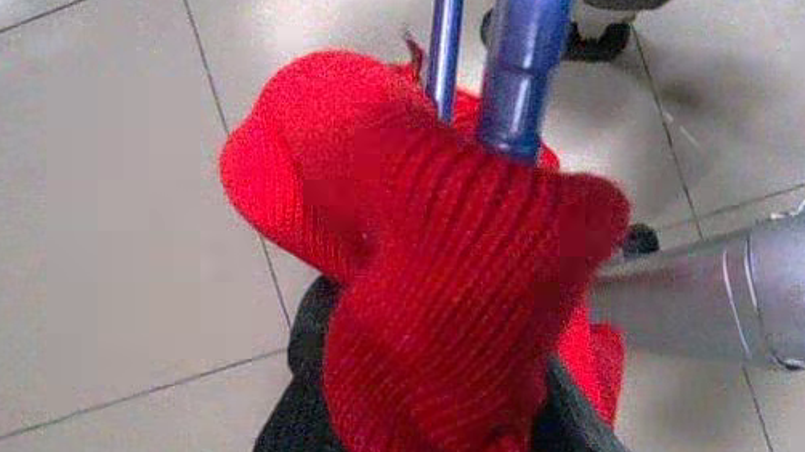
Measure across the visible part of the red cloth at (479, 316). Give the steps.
Actual size: about 2.8 cm
Opposite edges: (324, 386), (600, 262)
Size in the image = sqrt((600 - 324)^2 + (386 - 262)^2) = 303 px
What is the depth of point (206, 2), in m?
0.861
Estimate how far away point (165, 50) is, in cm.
86.8
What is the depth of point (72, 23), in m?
0.880
